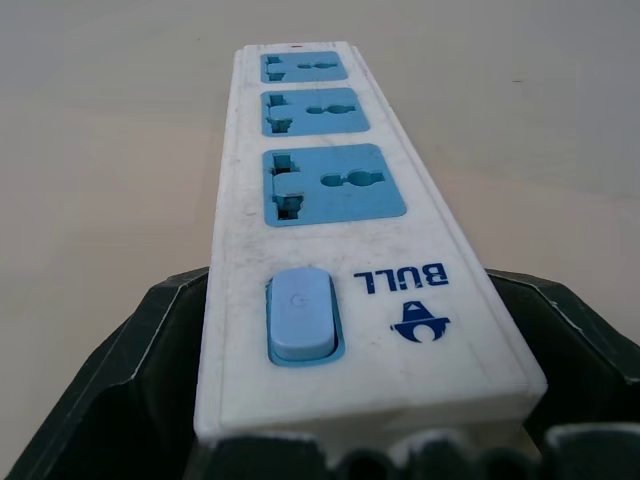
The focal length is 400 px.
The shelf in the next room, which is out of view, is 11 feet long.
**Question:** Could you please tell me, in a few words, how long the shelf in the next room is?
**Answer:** 11 feet long

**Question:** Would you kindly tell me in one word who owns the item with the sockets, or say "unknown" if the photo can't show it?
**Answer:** Unknown

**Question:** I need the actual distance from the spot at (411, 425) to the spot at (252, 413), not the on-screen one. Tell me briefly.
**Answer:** ~25 millimetres

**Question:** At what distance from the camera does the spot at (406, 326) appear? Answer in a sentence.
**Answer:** I'd say 67 millimetres.

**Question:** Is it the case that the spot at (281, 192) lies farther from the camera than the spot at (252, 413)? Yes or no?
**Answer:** Yes.

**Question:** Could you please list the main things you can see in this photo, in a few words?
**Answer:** A power strip, black gripper fingers, a pale surface

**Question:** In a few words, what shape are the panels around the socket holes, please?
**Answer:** Rectangular with rounded corners

